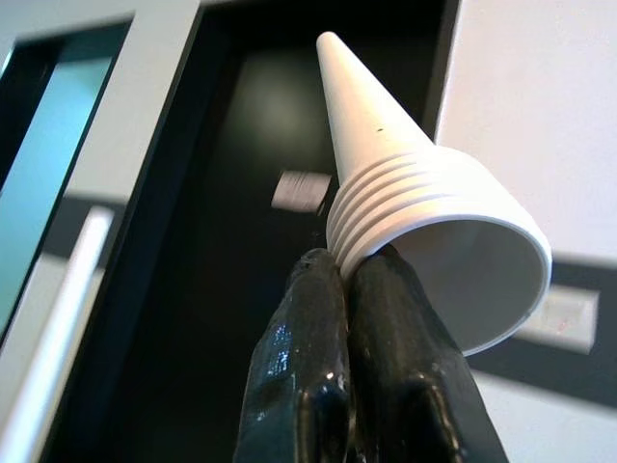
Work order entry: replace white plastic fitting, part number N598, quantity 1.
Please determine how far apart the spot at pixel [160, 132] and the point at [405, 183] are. 1116 millimetres
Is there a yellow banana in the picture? No, there is no banana in the picture.
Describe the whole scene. Shiny black gripper fingers hold a white, hollow piece with a ribbed collar and a tapered, pointed end. Behind it is a tall dark panel between pale wall sections with a dark band. A blurry white bar and a bluish pane are on the left.
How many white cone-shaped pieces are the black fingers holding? They are holding one white cone-shaped piece.
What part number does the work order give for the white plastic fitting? Part number N598.
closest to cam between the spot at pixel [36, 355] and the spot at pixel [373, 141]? the spot at pixel [373, 141]
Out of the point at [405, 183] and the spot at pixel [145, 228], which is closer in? the point at [405, 183]
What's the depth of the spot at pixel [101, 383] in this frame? 989 millimetres
